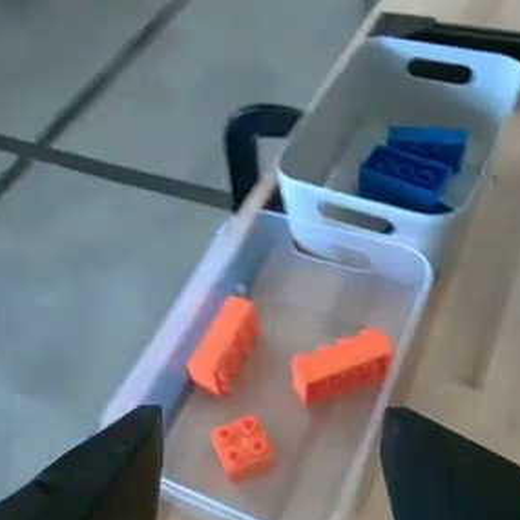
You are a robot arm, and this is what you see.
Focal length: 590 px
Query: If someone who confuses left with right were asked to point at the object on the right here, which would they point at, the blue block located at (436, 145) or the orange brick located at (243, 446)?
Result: the orange brick
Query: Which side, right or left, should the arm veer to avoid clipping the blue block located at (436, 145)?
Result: left
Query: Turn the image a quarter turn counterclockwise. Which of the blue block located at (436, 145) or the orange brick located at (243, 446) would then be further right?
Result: the orange brick
